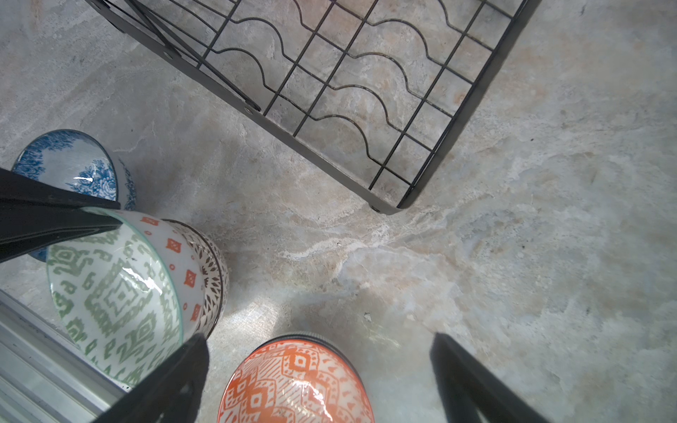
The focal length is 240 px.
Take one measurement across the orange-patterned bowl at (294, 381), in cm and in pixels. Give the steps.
Actual span ~ 9.7 cm
Edge pixels: (231, 378), (359, 378)
Apparent span = 359 - 231 = 128 px
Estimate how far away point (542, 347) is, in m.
0.227
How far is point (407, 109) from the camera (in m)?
0.247
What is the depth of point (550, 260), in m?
0.230
